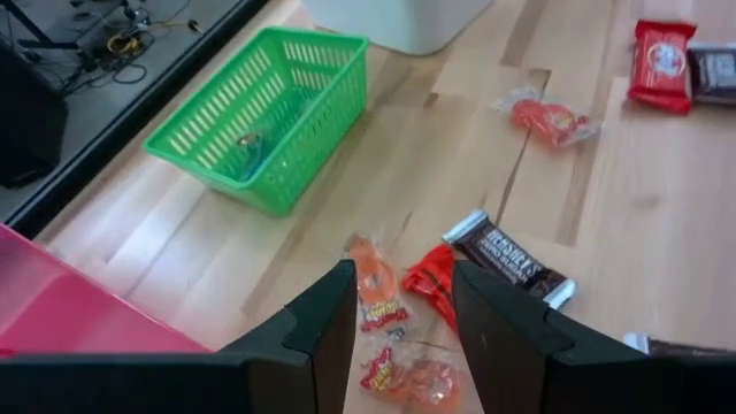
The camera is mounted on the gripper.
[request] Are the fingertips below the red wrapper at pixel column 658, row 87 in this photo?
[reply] Yes.
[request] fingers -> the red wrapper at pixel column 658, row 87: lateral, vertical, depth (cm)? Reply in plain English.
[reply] About 18.5 centimetres to the right, 4.8 centimetres up and 16.9 centimetres forward.
